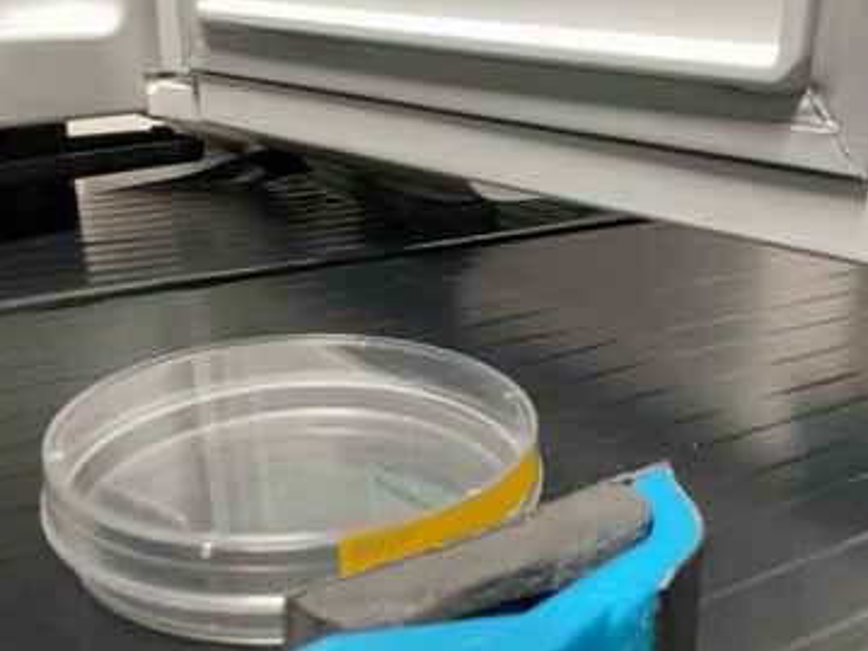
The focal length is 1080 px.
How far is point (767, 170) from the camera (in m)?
0.265
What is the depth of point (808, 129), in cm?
25.2
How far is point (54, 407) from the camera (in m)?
0.265
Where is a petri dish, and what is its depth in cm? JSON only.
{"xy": [221, 480], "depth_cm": 21.3}
